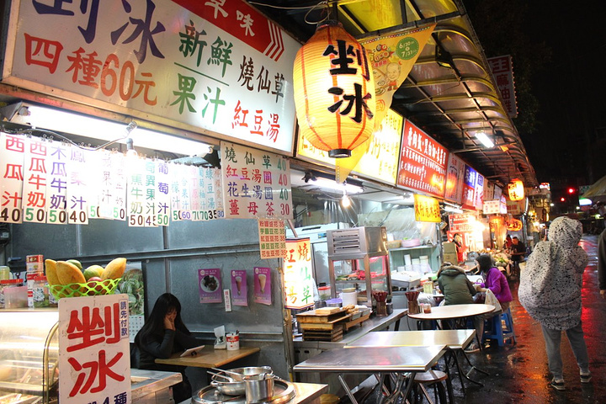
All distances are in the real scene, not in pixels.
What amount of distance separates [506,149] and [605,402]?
9979mm

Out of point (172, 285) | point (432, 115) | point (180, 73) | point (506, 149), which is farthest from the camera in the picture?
point (506, 149)

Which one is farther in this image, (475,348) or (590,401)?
(475,348)

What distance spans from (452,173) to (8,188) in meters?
13.2

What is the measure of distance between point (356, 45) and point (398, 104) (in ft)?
18.1

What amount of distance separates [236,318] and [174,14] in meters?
3.89

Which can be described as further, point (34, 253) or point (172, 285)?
point (34, 253)

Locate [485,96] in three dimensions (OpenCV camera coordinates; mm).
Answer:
(3599, -2086, 8820)

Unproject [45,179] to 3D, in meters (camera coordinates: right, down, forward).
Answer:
(-1.88, -0.16, 3.25)

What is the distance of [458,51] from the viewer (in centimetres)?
693

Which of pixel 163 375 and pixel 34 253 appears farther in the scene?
pixel 34 253

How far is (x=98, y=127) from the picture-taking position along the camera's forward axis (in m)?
3.57

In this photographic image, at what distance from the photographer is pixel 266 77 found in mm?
5129

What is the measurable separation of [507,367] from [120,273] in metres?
7.40

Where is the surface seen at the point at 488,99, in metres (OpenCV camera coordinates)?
(3.92, -2.16, 9.43)

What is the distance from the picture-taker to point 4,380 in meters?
3.65

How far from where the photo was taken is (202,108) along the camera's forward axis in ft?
13.7

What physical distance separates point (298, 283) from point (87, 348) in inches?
140

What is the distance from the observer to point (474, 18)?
18547 millimetres

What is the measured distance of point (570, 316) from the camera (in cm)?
658

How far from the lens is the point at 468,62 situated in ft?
24.2

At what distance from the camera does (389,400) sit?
15.8ft

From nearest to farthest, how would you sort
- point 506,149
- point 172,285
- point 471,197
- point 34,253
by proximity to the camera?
1. point 172,285
2. point 34,253
3. point 506,149
4. point 471,197
